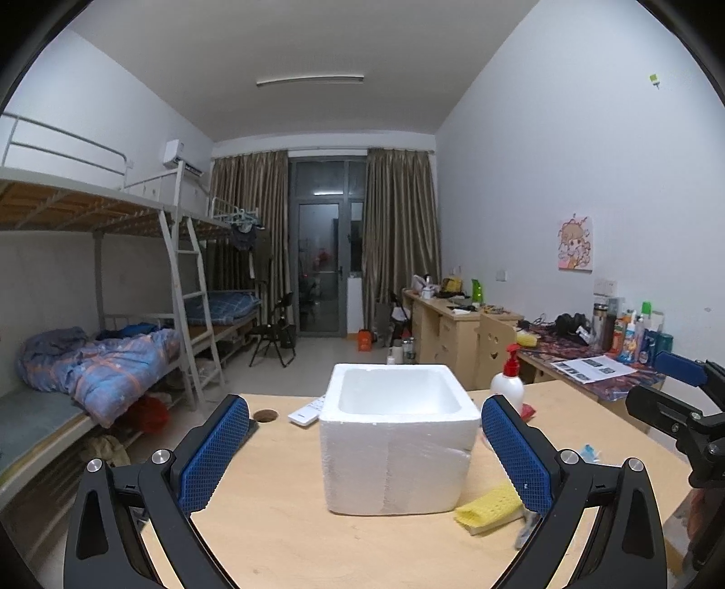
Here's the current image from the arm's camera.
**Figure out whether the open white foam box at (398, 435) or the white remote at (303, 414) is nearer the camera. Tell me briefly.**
That's the open white foam box.

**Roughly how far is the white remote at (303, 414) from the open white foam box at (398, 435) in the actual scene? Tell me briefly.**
Straight line: 32 cm.

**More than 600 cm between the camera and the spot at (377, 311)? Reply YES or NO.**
NO

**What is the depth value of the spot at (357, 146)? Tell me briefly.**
Estimated at 339 cm.

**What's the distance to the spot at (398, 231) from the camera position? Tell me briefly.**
Close to 356 cm.

